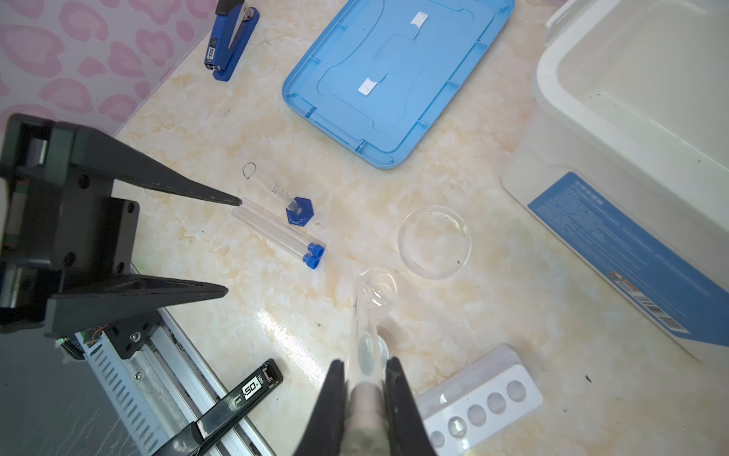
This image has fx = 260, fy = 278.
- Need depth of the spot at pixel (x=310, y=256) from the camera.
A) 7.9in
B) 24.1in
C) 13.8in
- C
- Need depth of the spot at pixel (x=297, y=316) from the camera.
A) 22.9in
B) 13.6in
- B
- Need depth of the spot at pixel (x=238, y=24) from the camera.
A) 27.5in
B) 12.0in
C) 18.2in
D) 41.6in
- C
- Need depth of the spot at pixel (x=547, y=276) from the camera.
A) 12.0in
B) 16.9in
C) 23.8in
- A
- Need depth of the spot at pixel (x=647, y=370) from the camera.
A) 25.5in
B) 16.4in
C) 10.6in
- C
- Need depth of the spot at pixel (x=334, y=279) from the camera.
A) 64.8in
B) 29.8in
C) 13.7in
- C
